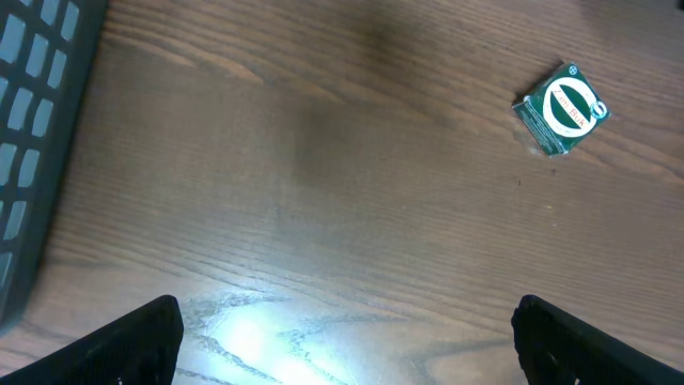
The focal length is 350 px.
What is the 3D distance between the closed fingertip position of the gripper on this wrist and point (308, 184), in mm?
222

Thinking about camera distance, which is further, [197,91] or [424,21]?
[424,21]

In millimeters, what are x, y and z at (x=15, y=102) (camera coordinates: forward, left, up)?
(212, 203, 56)

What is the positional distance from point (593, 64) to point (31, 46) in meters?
0.471

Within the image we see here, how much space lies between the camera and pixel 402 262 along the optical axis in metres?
0.316

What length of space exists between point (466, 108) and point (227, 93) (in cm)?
22.3

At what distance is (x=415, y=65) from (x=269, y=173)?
170 mm

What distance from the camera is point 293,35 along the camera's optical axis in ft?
1.045

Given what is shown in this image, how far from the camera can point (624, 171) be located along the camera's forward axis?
0.347 meters

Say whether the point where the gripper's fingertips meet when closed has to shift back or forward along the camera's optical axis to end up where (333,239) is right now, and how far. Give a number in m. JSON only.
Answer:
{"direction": "forward", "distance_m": 0.215}

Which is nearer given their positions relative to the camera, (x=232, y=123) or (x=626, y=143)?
(x=232, y=123)

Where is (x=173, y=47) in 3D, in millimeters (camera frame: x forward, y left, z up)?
(306, 152, 129)

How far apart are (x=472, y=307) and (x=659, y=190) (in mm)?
231

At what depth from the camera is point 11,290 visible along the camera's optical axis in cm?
25.0

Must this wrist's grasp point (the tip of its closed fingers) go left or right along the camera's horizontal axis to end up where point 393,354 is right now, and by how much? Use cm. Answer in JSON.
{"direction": "right", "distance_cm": 4.5}

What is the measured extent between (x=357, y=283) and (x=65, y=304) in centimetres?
24.3

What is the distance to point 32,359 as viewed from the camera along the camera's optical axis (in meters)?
0.278

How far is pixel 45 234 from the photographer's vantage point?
0.280m

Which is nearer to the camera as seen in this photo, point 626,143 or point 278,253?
point 278,253

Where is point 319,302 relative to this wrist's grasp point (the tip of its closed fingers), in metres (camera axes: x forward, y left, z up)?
(0.210, 0.022, -0.062)

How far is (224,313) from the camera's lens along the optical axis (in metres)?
0.296

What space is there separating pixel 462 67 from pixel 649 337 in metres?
0.321

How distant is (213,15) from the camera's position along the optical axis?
31.2cm

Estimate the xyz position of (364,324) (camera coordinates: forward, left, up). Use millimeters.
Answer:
(308, -18, -117)

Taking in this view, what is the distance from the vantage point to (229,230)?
301mm
